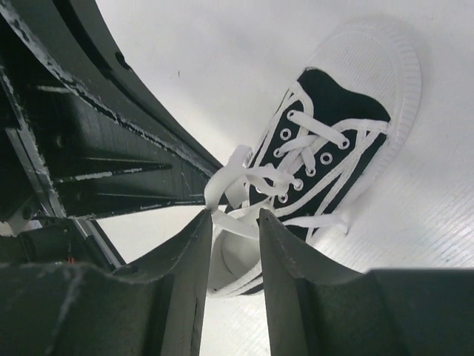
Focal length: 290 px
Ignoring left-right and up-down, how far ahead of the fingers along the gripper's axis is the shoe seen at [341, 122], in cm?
The shoe seen at [341, 122] is 8.1 cm ahead.
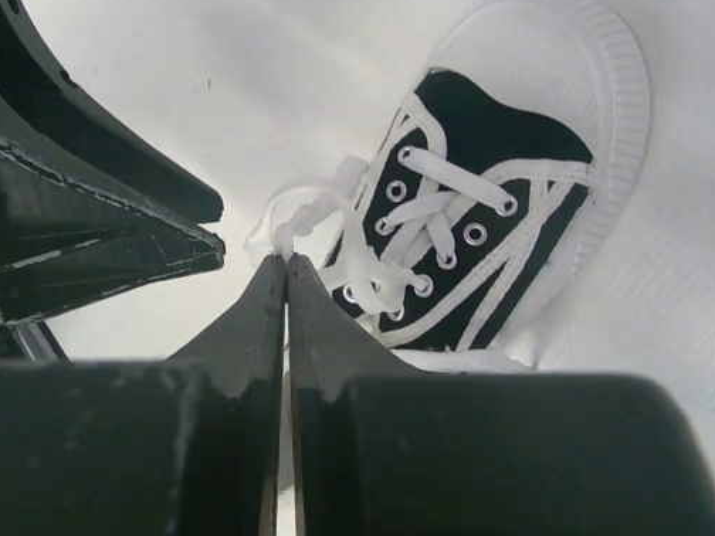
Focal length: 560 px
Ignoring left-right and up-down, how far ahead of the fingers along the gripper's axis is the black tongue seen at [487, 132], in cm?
The black tongue seen at [487, 132] is 7.7 cm ahead.
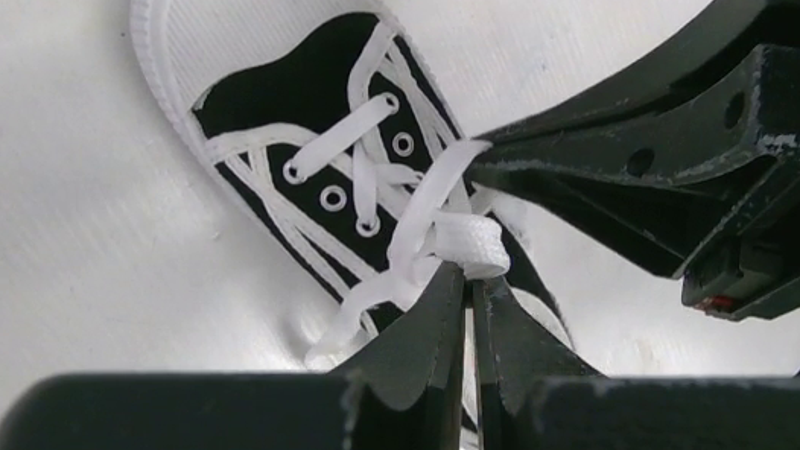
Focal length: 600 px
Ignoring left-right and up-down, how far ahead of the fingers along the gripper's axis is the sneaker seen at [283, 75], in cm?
The sneaker seen at [283, 75] is 8.5 cm ahead.
